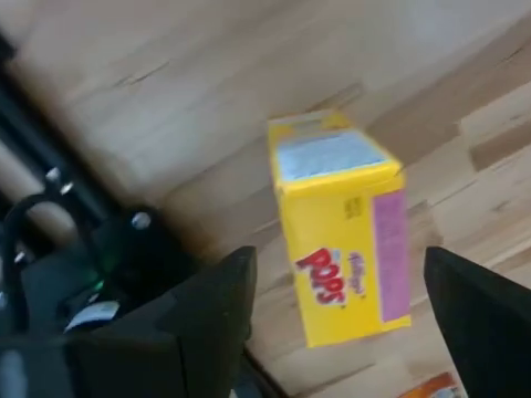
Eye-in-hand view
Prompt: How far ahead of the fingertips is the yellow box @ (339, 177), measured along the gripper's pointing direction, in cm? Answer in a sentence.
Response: Measured along the approach axis, the fingertips are short of the yellow box @ (339, 177) by 1.2 centimetres.

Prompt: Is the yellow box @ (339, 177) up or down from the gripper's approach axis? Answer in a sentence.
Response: To aim directly at the yellow box @ (339, 177), the end effector must shift, in its own frame, up.

